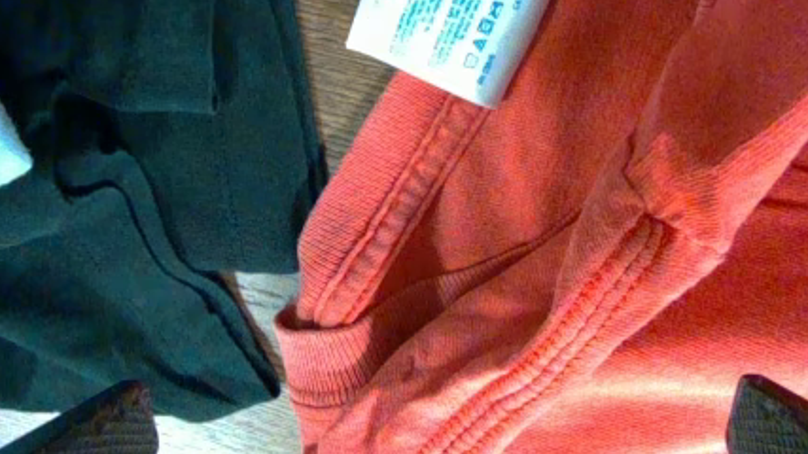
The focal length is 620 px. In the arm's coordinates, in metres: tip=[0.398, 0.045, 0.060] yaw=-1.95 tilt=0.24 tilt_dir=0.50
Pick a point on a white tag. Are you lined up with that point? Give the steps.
White tag: pixel (453, 6)
Going straight down, the gripper lands at: (487, 261)
Offset right in the picture ~ -0.008 m
Offset up in the picture ~ 0.059 m
Picture right, in the arm's axes = (cos(yaw), sin(yaw)) = (cos(-1.95), sin(-1.95)) = (-0.370, -0.929)
Picture up, in the arm's axes = (-sin(yaw), cos(yaw)) = (0.929, -0.370)
Move = offset right * picture right + offset up * picture up = -0.008 * (-0.370, -0.929) + 0.059 * (0.929, -0.370) = (0.058, -0.014) m
New position = tip + move = (0.398, 0.045) + (0.058, -0.014) = (0.456, 0.031) m
Length of the move = sqrt(0.058**2 + (-0.014)**2) = 0.060 m
Lined up (within 0.02 m)? 0.060 >= 0.02, so no
